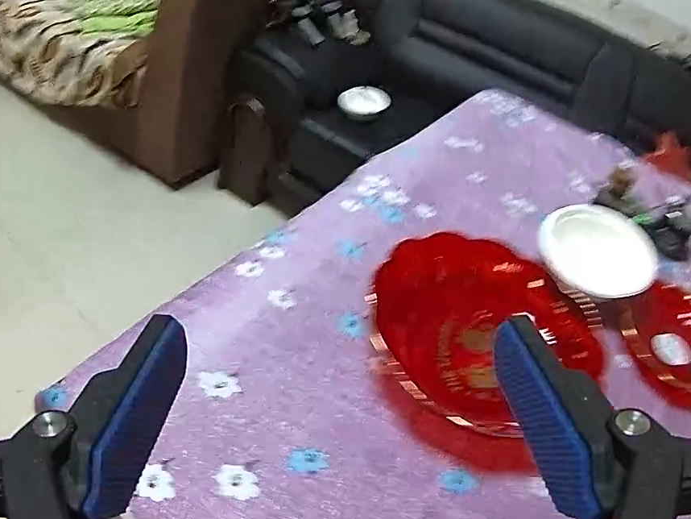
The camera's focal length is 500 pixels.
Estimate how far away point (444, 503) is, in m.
0.270
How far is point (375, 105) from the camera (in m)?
1.444
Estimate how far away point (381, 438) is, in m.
0.305
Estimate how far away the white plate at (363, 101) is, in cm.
147.2
